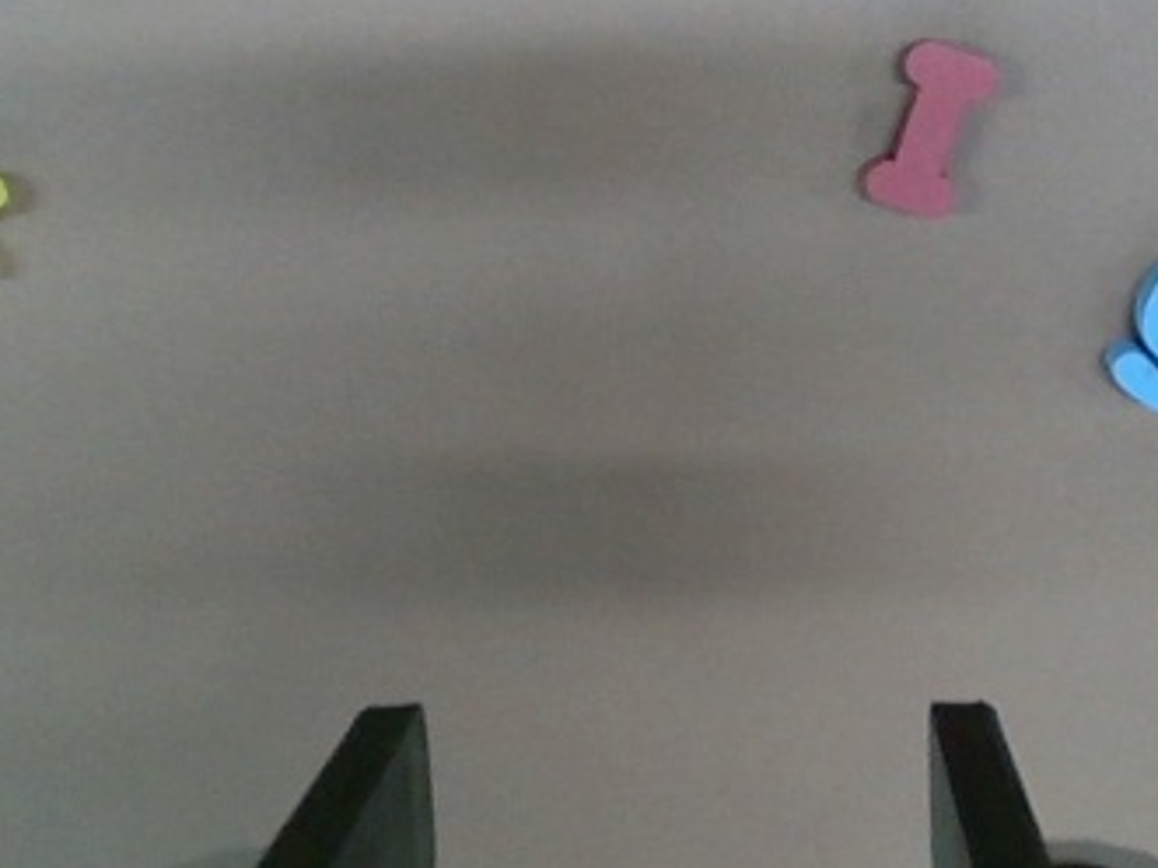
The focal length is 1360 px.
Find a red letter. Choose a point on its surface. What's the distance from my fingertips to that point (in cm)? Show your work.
Where the fingertips would meet: pixel (677, 760), depth: about 16.4 cm
Red letter: pixel (932, 124), depth: about 24.9 cm
Ahead = object depth - fingertip depth = 24.9 - 16.4 = 8.5 cm
Right of the fingertips: about 4.1 cm
Down from the fingertips: about -8.6 cm
Straight-line distance = sqrt(ahead^2 + right^2 + down^2) = sqrt(8.5^2 + 4.1^2 + (-8.6)^2) = 12.8 cm
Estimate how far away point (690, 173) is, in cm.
26.2
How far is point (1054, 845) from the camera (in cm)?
29.5
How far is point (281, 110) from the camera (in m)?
0.263
